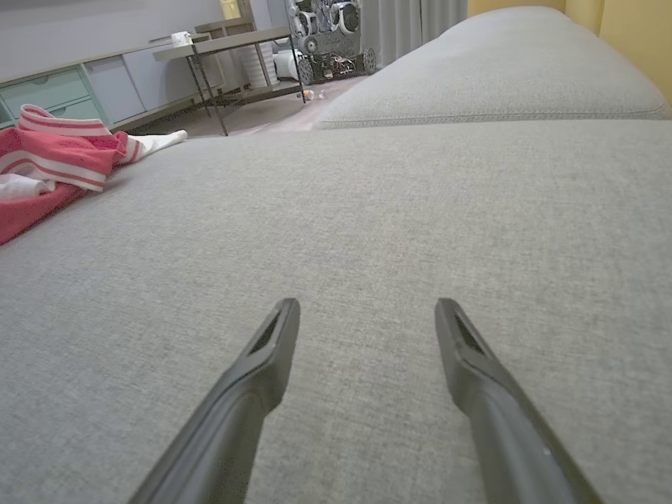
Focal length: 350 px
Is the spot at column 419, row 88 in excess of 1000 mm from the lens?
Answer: no
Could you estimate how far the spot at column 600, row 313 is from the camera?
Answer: 108 mm
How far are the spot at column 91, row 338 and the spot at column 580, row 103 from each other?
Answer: 576 mm
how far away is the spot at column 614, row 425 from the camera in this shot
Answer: 82 mm
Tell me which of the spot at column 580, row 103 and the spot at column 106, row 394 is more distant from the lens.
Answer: the spot at column 580, row 103
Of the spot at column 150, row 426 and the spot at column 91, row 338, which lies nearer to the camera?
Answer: the spot at column 150, row 426
